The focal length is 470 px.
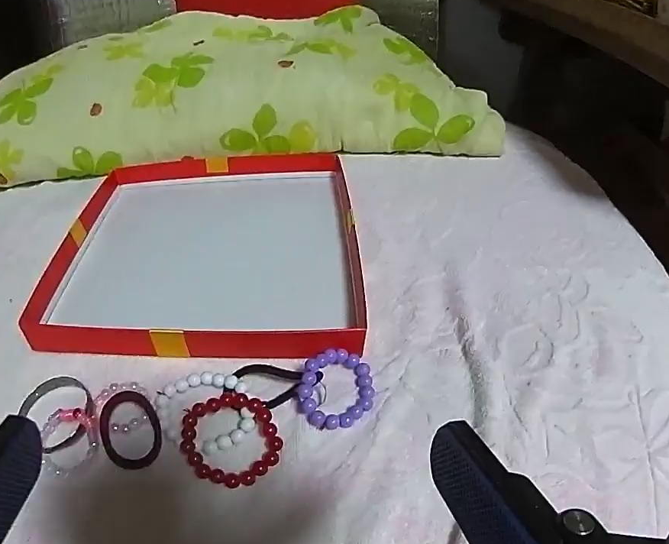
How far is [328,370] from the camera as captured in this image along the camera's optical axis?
0.327 m

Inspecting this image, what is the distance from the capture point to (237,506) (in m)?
0.246

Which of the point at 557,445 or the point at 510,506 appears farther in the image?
the point at 557,445

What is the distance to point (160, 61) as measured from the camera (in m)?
0.580

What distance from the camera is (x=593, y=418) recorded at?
0.304 metres

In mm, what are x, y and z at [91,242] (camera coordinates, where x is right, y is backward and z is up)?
(-245, -431, 31)

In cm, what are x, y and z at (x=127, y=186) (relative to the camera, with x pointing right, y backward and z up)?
(-24.2, -51.3, 10.3)

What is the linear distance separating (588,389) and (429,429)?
142mm

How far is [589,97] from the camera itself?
928 millimetres

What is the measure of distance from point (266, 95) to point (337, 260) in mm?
258

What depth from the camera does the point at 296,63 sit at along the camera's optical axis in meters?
0.558

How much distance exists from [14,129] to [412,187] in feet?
1.747

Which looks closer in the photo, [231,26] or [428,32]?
[231,26]

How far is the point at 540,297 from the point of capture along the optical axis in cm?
40.2

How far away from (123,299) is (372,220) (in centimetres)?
25.4

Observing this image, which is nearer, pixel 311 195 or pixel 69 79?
pixel 311 195

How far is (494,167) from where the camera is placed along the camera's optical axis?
596 millimetres

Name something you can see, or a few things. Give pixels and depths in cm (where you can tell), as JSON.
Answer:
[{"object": "pale pink bedspread", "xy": [531, 357], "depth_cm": 34.5}, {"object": "shallow red box", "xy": [195, 341], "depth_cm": 31.6}, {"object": "clear bangle", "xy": [51, 395]}, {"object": "purple beaded bracelet", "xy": [337, 389]}, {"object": "dark red beaded bracelet", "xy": [231, 445]}, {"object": "thin black elastic", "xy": [271, 373], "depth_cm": 31.5}]
